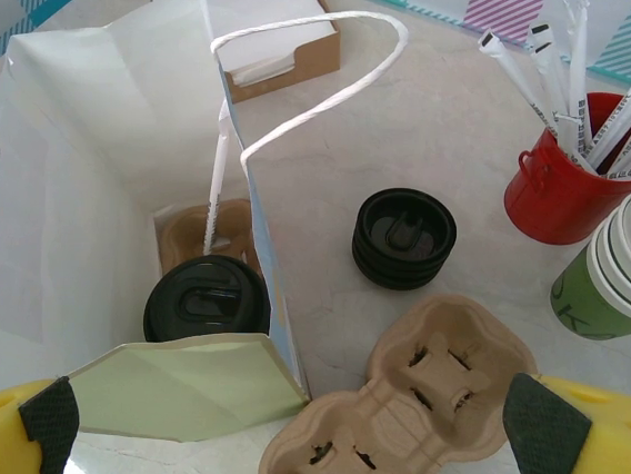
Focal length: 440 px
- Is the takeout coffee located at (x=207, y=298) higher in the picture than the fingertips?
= yes
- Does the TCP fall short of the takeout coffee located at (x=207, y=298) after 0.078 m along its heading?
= yes
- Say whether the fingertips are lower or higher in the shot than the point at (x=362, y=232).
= lower
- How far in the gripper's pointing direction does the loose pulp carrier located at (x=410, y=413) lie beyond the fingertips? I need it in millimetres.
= 147
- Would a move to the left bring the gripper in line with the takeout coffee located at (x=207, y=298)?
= yes
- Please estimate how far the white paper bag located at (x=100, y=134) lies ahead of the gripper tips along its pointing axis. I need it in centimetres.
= 24.8
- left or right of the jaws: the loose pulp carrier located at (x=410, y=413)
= right
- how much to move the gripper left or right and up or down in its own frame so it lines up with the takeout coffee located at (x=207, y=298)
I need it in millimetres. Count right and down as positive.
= -54, 100
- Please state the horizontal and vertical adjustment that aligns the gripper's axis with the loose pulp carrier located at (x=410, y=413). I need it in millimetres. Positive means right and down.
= 86, 170
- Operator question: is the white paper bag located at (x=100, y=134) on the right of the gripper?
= no
